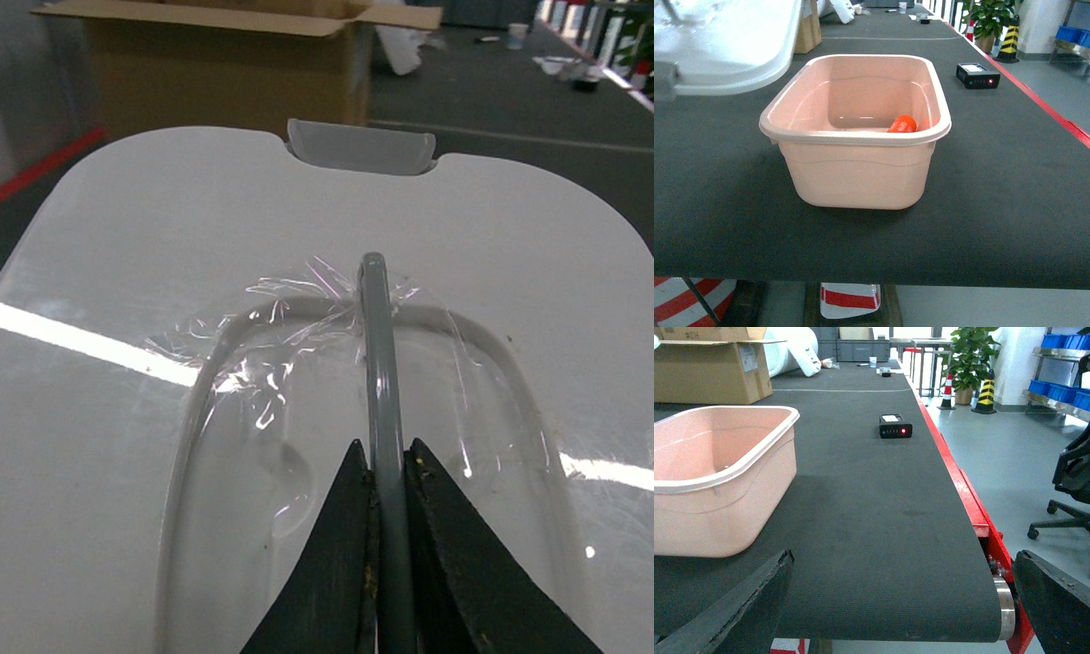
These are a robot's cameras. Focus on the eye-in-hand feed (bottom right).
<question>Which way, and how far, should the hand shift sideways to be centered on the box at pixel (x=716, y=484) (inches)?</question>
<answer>7.7 inches left</answer>
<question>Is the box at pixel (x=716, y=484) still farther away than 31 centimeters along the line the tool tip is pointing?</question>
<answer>no</answer>
